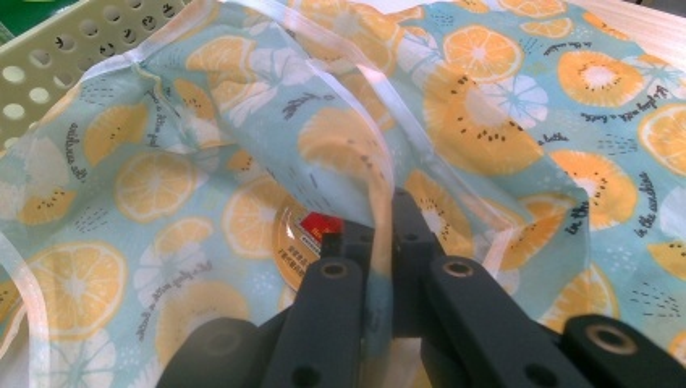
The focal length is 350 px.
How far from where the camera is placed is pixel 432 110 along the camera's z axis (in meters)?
0.16

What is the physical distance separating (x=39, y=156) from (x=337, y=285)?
7.42 inches

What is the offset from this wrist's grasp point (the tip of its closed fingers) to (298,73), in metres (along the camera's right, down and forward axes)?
(-0.025, -0.050, 0.016)

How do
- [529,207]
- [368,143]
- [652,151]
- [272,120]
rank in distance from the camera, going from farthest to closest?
[652,151], [529,207], [272,120], [368,143]

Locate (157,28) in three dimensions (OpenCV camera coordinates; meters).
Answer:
(-0.117, -0.104, 0.220)

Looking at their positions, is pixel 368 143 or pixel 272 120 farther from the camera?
pixel 272 120

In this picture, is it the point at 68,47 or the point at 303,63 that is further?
the point at 68,47

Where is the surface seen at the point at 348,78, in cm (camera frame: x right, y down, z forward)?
(0.3, -5.1, 15.6)

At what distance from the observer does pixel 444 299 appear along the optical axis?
0.06 m

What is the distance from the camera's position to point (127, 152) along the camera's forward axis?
200mm

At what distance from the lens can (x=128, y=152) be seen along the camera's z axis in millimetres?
201

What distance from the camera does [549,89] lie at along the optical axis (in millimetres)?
207

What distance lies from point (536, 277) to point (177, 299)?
0.17 meters

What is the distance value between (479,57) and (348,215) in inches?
7.15

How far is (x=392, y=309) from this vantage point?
0.264 ft

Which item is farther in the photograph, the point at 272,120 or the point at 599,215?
the point at 599,215

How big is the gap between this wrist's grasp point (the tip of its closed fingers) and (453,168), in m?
0.06

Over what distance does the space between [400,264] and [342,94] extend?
0.216 feet

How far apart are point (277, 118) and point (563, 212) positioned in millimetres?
119

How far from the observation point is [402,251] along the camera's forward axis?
7.8 centimetres

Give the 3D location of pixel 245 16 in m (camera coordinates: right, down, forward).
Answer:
(-0.045, -0.082, 0.162)

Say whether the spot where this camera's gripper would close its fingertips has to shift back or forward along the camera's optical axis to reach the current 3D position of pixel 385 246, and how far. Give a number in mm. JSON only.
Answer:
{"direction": "back", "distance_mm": 27}

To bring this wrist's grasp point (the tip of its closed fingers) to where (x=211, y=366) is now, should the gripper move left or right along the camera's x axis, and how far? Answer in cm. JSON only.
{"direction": "left", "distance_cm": 2.8}

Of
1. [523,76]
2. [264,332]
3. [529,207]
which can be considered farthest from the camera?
[523,76]

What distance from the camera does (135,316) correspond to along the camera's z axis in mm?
177

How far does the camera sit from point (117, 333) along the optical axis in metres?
0.17

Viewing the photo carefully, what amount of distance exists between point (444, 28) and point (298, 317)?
0.790 ft
